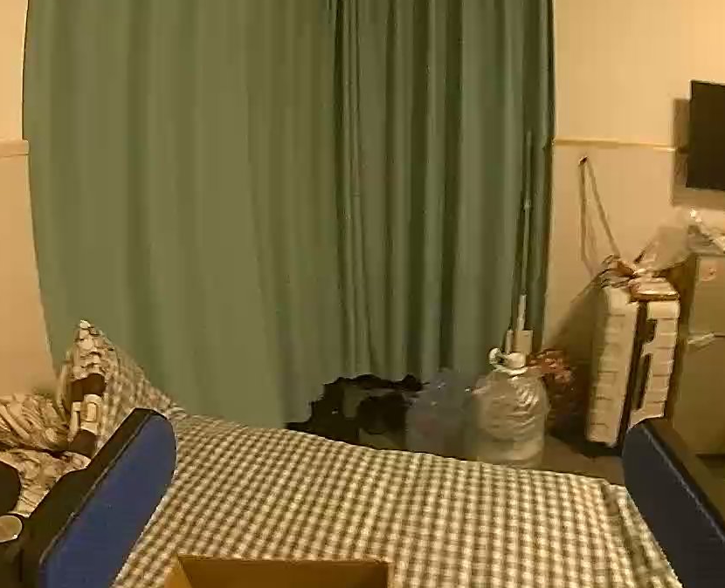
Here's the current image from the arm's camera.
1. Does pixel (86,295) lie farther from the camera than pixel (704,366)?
No.
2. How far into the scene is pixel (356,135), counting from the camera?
7.5 feet.
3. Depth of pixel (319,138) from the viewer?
7.1 feet.
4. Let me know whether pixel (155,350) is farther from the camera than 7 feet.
No.
